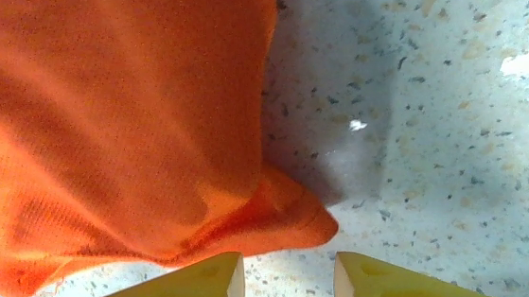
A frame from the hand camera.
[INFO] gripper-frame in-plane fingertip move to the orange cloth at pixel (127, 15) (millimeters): 39 to the left / 58 up
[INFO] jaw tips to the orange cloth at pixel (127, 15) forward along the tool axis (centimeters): 2.3
